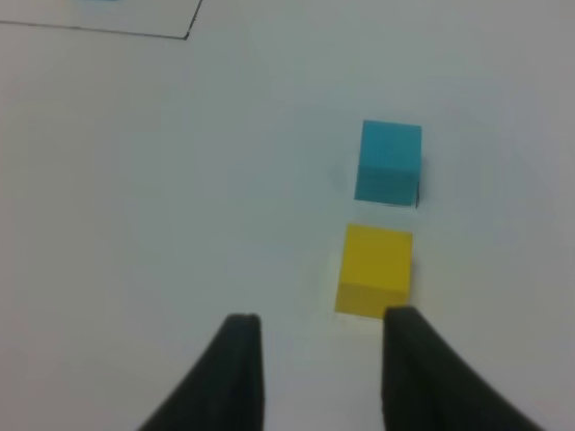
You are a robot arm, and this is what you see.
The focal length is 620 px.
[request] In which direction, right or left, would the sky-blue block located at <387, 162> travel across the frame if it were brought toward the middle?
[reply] Left
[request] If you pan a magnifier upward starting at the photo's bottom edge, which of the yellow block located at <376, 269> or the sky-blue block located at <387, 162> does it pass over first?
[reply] The yellow block
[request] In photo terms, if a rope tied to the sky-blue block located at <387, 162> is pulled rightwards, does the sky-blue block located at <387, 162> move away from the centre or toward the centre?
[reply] Away from the centre
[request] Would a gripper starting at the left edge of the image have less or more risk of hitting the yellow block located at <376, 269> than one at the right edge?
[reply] Less
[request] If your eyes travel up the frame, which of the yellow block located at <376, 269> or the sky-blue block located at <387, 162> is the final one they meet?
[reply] The sky-blue block
